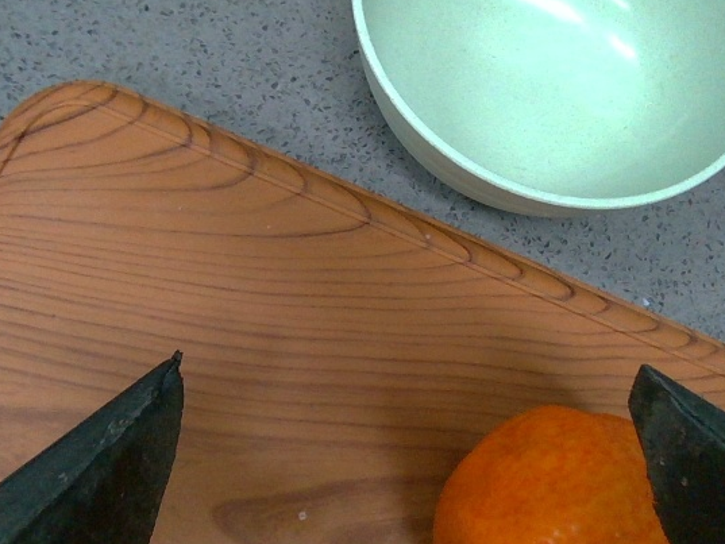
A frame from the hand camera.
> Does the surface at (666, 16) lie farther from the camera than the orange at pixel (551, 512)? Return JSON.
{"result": true}
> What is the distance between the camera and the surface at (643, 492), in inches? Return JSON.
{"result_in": 4.5}
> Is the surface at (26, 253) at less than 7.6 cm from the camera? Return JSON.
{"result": false}
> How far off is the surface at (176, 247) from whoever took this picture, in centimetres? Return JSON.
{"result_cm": 18.6}
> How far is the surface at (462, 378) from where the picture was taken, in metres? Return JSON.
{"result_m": 0.185}
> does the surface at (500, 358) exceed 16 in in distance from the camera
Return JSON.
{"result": false}
